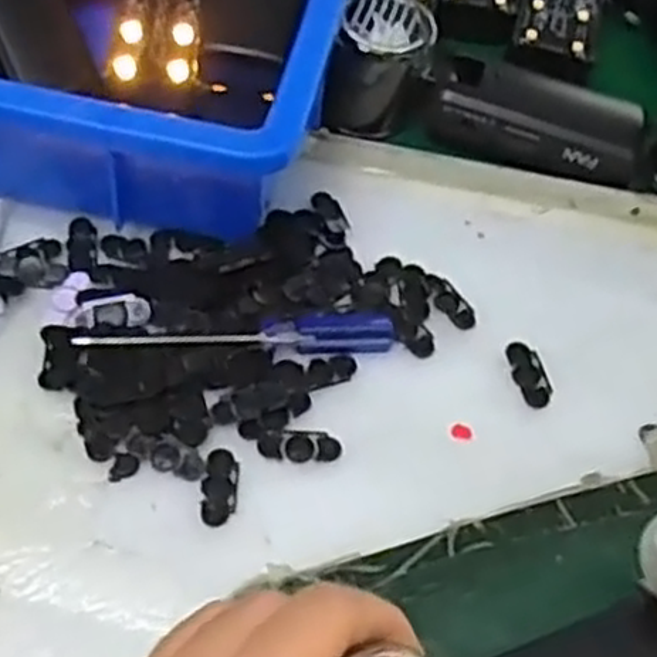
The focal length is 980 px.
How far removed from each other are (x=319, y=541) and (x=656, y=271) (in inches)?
7.66

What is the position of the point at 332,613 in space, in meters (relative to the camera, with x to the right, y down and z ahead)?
(0.001, 0.064, 0.226)

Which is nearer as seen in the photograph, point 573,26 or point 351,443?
point 351,443

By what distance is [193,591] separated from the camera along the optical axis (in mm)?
329

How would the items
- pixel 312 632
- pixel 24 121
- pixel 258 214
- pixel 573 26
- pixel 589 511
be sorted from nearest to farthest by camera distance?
1. pixel 312 632
2. pixel 589 511
3. pixel 24 121
4. pixel 258 214
5. pixel 573 26

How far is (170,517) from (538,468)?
0.14 metres

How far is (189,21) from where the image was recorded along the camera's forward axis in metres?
0.47

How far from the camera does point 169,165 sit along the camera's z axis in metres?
0.38

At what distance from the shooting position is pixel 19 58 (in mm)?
436

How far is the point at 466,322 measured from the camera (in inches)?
16.00

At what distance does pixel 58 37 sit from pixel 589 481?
30.9 centimetres

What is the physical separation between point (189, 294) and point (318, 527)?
11.1 cm

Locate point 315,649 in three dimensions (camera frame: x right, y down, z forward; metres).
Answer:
(-0.003, 0.071, 0.220)

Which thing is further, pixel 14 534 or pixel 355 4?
pixel 355 4

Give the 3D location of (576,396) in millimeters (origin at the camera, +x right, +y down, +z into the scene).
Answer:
(97, 26, 387)

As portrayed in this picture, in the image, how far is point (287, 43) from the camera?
0.41 m

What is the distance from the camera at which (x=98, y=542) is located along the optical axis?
33.8 centimetres

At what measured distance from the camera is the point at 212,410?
0.37m

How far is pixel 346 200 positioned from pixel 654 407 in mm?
160

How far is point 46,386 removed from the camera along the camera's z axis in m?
0.37

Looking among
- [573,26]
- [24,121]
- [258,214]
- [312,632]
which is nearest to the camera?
[312,632]

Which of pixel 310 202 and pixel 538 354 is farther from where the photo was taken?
pixel 310 202

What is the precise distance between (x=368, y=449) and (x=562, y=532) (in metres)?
0.08
